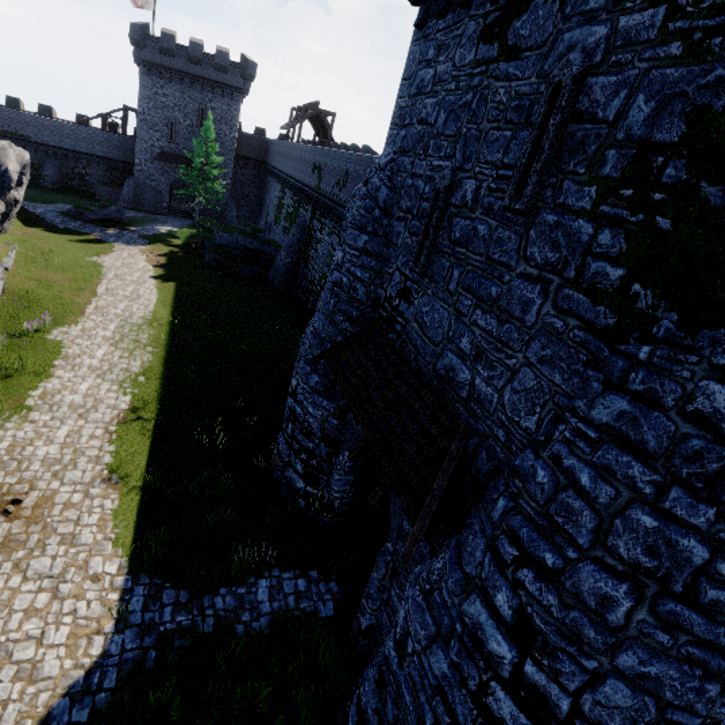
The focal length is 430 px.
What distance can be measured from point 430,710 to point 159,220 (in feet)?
151

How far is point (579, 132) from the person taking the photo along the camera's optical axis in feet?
18.3

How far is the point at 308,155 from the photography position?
97.6 feet

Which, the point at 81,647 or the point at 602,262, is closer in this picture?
the point at 602,262

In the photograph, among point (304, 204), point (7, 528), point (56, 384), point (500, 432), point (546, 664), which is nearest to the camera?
point (546, 664)

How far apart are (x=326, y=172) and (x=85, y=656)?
24.4 m

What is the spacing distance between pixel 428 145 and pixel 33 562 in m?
12.5

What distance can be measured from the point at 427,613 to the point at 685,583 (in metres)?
3.55

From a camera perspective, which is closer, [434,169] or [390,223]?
[434,169]

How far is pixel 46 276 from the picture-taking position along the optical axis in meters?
22.0

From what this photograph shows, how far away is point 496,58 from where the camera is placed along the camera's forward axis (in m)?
7.23

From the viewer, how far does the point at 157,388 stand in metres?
16.2

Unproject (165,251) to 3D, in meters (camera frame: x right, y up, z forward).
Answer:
(-15.74, 8.93, 33.16)

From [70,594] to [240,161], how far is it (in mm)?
49939

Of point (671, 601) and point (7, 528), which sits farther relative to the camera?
point (7, 528)

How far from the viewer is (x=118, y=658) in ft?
27.7

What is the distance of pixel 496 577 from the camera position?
18.7ft

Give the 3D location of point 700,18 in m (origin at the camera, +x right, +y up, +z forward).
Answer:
(3.38, 3.48, 4.34)

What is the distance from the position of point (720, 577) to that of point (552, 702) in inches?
89.0

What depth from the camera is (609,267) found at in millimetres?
5098

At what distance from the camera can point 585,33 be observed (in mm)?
5591

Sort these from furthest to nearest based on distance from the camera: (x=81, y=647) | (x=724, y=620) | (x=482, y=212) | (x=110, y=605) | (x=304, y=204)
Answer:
(x=304, y=204) > (x=110, y=605) > (x=81, y=647) > (x=482, y=212) > (x=724, y=620)

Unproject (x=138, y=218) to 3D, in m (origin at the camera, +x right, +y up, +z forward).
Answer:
(-22.14, 14.37, 40.72)
